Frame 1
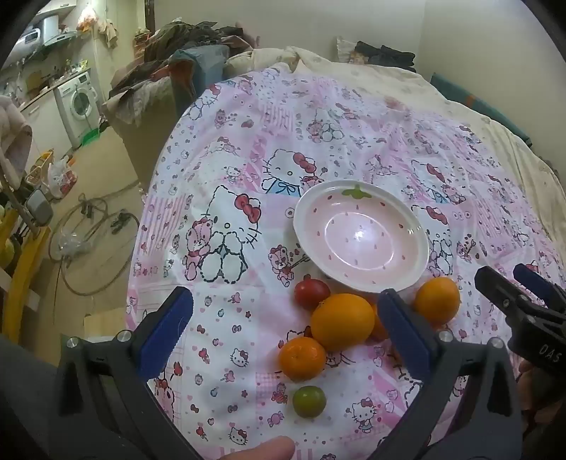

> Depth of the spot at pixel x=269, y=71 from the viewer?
The camera is 604mm from the spot at pixel x=269, y=71.
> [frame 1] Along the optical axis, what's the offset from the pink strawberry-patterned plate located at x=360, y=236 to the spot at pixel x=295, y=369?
That's about -145mm.
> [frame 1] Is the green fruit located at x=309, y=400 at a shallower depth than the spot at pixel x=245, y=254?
Yes
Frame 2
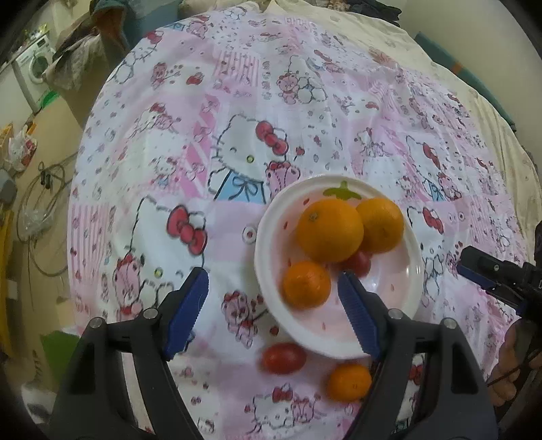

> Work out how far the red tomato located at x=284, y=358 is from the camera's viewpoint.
The depth is 146mm.
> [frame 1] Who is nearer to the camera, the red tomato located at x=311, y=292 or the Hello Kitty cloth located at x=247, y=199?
It looks like the red tomato is nearer.
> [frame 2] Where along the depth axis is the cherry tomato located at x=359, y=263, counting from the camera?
The depth is 196mm.
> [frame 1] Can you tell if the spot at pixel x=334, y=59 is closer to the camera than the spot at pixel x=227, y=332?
No
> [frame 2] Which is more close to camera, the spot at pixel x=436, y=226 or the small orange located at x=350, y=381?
The small orange located at x=350, y=381 sits closer.
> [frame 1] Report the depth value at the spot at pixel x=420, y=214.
Somewhere near 325mm.
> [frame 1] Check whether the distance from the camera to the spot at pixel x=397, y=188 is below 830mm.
Yes
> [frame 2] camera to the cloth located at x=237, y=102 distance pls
Close to 268mm.
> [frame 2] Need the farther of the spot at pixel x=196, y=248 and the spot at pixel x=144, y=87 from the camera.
The spot at pixel x=144, y=87 is the more distant one.
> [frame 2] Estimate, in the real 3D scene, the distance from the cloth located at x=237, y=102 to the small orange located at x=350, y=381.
366mm
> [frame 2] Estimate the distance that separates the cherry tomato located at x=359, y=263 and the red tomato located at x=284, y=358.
Looks like 117mm.
